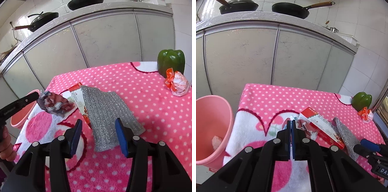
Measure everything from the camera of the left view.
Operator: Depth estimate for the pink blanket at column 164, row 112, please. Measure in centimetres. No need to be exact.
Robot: 14 centimetres
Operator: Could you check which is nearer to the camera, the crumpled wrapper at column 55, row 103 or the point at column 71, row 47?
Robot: the crumpled wrapper at column 55, row 103
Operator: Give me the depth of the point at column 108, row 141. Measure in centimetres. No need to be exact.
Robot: 13 centimetres
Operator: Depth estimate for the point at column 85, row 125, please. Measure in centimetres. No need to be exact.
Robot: 18 centimetres
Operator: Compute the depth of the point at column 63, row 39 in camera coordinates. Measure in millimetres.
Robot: 440 millimetres
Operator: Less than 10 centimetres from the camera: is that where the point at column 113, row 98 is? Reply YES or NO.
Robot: NO
